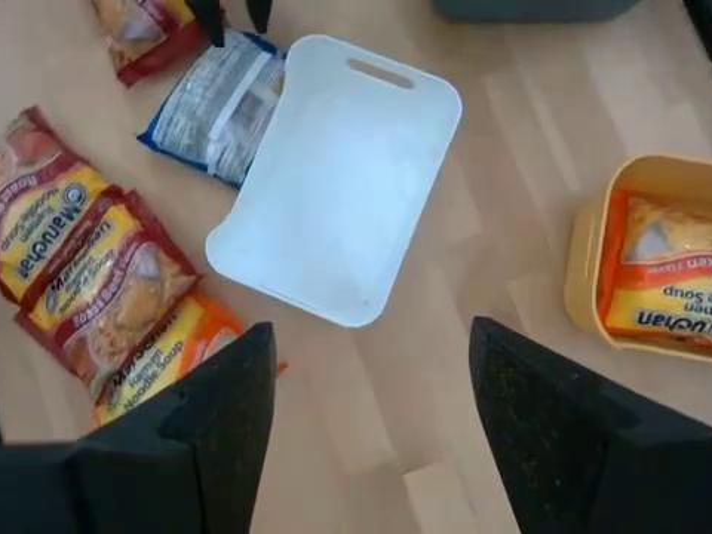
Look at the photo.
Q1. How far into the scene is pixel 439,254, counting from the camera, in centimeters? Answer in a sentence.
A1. It's roughly 43.1 centimeters from the lens.

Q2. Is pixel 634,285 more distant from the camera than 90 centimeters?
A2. No

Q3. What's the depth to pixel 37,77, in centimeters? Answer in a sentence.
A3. It's about 45.0 centimeters away.

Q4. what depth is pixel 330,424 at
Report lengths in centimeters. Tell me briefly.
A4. Looks like 41.6 centimeters.

